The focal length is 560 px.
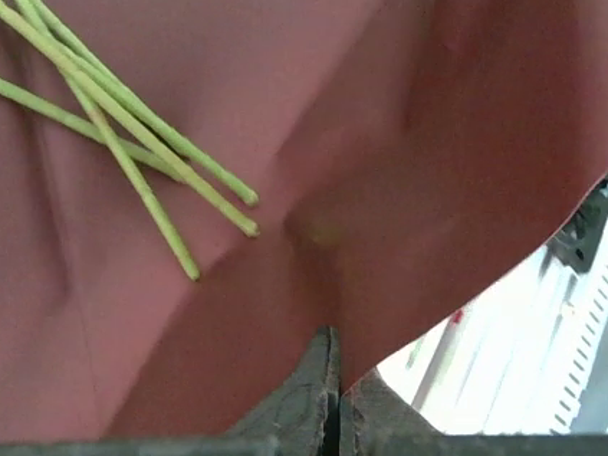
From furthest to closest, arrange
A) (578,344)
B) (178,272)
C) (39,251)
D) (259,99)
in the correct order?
(578,344) → (259,99) → (178,272) → (39,251)

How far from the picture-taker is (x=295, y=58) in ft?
0.961

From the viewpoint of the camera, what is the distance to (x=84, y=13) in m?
0.249

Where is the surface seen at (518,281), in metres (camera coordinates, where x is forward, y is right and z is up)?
(0.377, 0.147, -0.036)

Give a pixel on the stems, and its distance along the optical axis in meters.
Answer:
(98, 98), 0.241 meters

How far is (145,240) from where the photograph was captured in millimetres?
248

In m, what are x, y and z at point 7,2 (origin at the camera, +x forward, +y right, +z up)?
(0.234, -0.116, 0.088)

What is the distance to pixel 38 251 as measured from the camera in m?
0.227

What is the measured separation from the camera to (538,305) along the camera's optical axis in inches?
15.12

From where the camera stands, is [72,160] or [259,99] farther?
[259,99]

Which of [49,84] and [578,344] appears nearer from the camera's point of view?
[49,84]

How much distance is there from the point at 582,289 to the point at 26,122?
0.380 metres

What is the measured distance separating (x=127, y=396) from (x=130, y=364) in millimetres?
13

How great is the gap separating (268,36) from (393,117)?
7.6 cm

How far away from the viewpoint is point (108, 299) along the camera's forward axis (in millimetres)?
237

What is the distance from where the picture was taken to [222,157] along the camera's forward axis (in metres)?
0.270

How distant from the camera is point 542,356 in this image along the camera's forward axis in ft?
1.242

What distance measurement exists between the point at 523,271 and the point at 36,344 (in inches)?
11.95

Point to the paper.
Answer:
(485,98)
